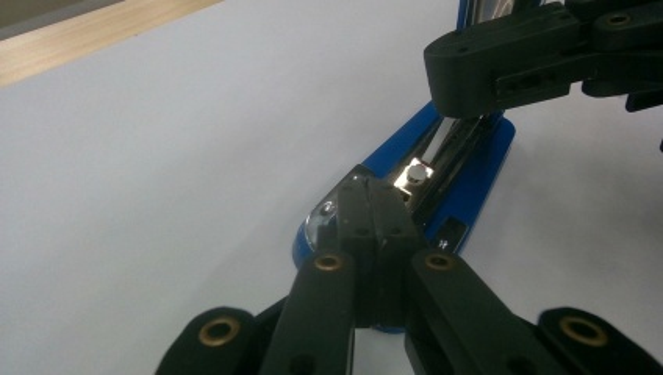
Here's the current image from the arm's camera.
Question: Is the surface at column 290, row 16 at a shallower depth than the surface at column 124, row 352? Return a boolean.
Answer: False

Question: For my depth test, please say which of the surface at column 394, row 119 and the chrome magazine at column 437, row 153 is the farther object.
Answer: The surface at column 394, row 119.

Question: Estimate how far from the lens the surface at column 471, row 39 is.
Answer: 102 mm.

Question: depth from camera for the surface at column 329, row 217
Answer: 114 mm.

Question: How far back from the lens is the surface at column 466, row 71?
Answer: 97 mm.

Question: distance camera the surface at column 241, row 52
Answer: 231 mm.

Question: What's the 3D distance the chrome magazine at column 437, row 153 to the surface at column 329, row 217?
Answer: 49 mm.

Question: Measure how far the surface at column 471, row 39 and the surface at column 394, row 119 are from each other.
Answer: 95 mm.

